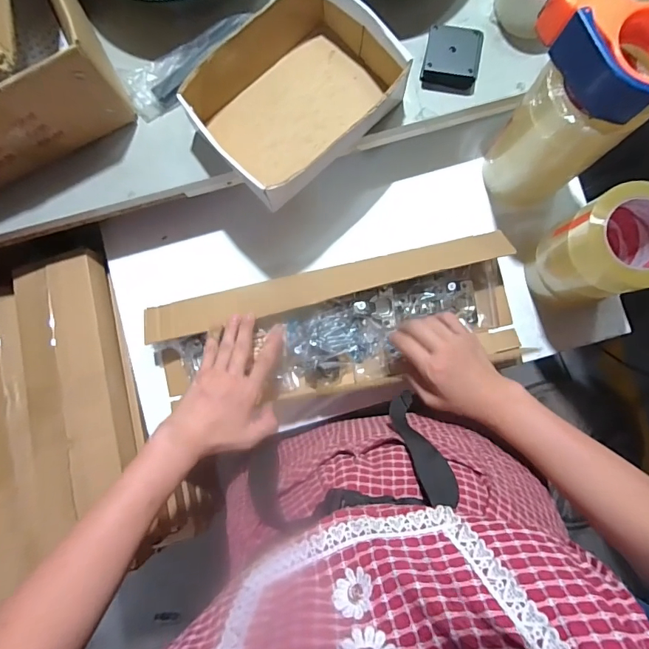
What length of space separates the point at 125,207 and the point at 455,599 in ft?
1.794

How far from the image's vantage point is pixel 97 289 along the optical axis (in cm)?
58.9

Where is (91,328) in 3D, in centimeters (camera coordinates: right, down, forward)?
(-31.6, 0.5, 56.8)

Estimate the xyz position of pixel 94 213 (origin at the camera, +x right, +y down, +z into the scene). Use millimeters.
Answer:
(-298, -145, 542)

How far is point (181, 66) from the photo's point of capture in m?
0.504

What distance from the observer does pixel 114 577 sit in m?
0.372

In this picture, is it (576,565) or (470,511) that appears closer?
(576,565)

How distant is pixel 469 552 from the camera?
0.237 metres

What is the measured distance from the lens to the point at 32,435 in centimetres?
56.2

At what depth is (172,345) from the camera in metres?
0.568

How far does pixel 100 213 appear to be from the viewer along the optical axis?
541 mm

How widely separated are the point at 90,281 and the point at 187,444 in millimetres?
293

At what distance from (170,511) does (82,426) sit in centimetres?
17.8

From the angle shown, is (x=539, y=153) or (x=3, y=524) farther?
(x=3, y=524)

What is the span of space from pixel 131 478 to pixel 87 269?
0.319 metres

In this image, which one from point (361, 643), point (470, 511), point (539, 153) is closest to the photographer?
point (361, 643)

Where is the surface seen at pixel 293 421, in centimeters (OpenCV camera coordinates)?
(-4.2, 13.4, 57.2)

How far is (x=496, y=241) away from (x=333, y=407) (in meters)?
0.317

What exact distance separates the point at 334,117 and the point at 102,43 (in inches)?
12.21

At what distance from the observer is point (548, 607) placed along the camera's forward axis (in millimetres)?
200

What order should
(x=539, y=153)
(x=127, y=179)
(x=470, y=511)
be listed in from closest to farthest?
(x=470, y=511), (x=539, y=153), (x=127, y=179)

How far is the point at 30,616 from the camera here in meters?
0.324

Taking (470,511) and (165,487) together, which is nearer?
(470,511)
